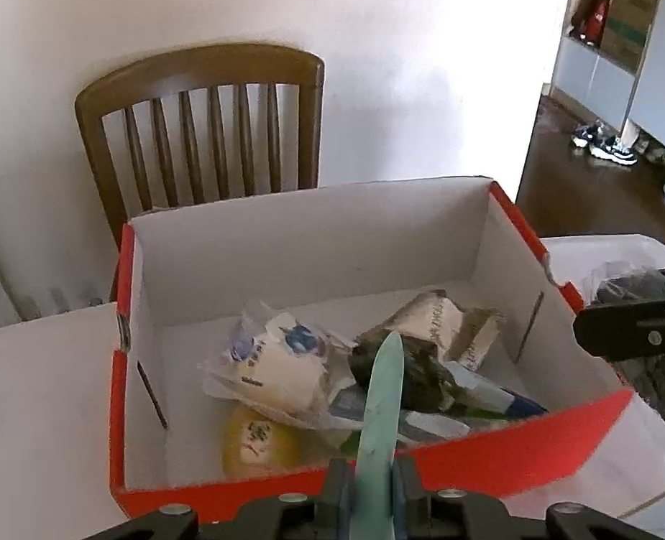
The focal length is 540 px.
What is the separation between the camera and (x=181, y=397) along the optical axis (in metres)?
0.378

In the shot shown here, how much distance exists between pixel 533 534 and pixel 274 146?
1018 mm

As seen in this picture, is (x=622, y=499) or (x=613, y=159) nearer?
(x=622, y=499)

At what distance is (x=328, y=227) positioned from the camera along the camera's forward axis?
1.328 feet

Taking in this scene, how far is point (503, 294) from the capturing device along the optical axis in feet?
1.336

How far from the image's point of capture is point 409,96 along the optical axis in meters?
1.117

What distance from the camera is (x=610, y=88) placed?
93.58 inches

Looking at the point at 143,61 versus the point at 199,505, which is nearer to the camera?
the point at 199,505

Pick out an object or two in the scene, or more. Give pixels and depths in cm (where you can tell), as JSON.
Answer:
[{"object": "red box", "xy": [490, 452], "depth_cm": 25.2}, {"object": "wooden chair", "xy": [203, 128], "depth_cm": 101.7}, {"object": "flat teal stick", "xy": [382, 408]}, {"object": "bag", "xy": [648, 373], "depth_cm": 15.6}]

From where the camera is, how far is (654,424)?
0.359 metres

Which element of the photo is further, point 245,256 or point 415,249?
point 415,249

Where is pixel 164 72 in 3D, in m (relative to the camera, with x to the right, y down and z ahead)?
(-0.304, -0.363, 0.895)

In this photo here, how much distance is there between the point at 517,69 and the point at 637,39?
155.7 centimetres

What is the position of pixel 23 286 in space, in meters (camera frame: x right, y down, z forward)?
(-0.718, 0.017, 1.103)

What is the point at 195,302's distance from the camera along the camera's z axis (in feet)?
1.375

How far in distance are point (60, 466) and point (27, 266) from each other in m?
0.910

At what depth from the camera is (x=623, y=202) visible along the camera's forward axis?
206.7 centimetres

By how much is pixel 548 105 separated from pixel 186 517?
307.1 cm
